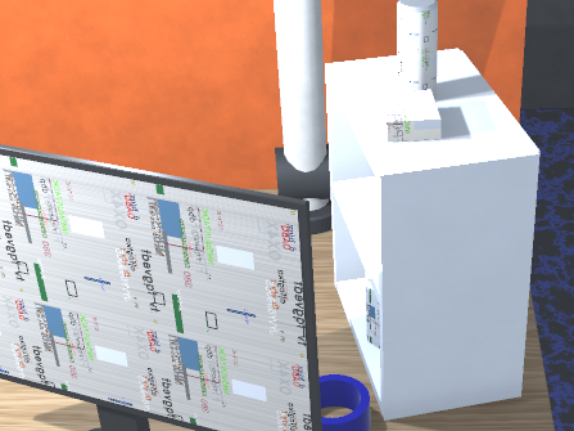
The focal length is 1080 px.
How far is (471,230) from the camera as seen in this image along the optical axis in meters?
1.349

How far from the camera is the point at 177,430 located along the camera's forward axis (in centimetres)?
150.3

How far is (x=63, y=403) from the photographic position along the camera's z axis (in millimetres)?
1567

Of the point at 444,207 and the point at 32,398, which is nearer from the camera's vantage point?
the point at 444,207

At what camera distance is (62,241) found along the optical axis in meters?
1.212

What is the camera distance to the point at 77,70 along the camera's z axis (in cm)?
200.4

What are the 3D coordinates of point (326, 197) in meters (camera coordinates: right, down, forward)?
(0.069, -0.031, 1.893)

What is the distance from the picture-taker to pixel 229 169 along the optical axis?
6.847ft

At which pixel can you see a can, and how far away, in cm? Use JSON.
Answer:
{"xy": [416, 43], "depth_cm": 139.5}

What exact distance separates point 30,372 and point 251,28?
81.5 cm

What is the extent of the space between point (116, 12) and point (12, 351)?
2.580 feet

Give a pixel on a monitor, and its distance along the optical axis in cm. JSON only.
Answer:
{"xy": [109, 313], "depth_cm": 124.1}

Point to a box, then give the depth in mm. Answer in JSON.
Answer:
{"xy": [410, 116], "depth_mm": 1348}

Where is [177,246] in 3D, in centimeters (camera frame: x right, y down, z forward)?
(-11.4, 3.2, 114.3)

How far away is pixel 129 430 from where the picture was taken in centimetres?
135.4

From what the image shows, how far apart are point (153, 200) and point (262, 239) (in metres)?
0.124

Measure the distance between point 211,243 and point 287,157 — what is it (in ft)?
2.480

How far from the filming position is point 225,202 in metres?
1.084
